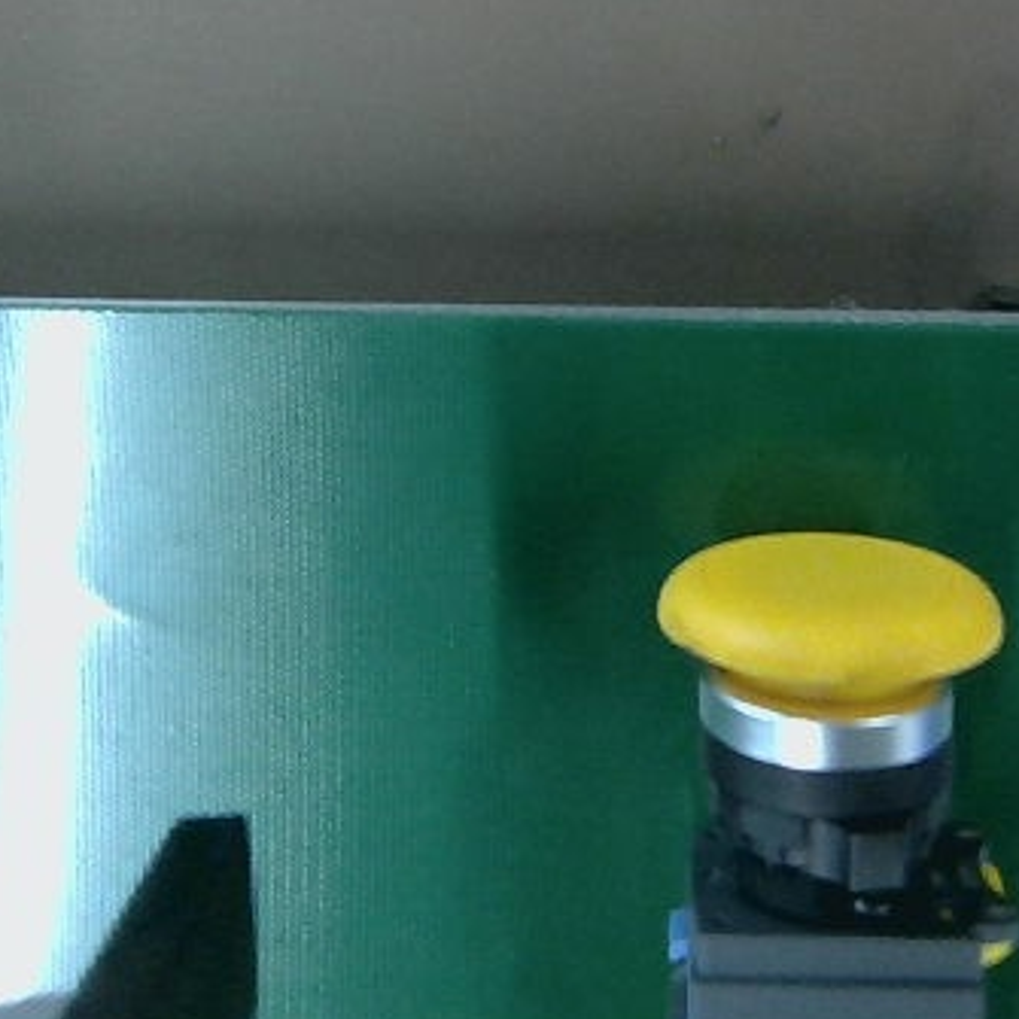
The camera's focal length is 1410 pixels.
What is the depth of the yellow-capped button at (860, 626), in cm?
16.5
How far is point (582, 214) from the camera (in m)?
0.25
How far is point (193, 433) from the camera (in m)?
0.19
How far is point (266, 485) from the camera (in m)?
0.19
